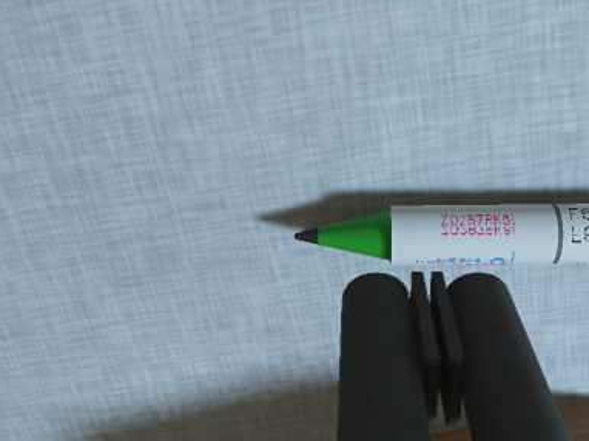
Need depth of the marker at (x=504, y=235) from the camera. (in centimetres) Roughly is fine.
17 centimetres.

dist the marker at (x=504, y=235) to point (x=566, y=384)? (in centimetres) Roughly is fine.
7 centimetres

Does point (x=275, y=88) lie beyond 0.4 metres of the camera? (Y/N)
N

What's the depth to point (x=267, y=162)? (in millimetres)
Somewhere near 183 millimetres.

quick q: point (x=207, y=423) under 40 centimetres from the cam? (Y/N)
Y

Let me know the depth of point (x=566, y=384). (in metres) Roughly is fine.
Somewhere near 0.20 metres.

